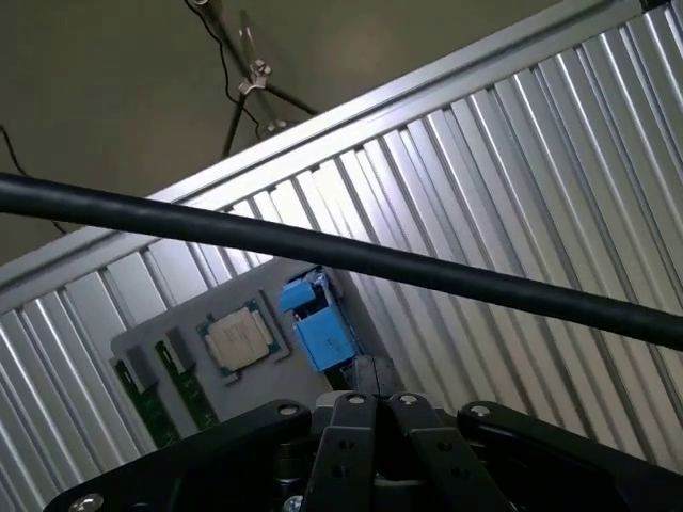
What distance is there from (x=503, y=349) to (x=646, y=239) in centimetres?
15.4

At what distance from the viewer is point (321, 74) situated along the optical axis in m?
1.208

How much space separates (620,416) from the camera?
362mm

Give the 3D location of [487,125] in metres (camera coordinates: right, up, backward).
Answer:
(0.122, 0.114, -0.351)

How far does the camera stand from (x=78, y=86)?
3.957ft

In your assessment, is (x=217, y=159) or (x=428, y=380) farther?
(x=217, y=159)

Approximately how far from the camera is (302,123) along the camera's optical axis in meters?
0.348

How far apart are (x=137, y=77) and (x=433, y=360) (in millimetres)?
1241

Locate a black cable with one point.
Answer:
(427, 278)

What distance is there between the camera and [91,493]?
74 mm

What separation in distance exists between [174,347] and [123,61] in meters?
1.201

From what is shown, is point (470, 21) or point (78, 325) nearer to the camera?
point (78, 325)

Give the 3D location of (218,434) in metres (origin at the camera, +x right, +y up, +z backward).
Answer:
(-0.028, -0.040, -0.095)

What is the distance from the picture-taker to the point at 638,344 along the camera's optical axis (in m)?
0.360

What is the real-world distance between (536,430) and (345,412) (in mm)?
46

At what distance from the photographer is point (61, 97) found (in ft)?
3.959

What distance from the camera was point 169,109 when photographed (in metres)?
1.198

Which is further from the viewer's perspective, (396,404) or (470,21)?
(470,21)
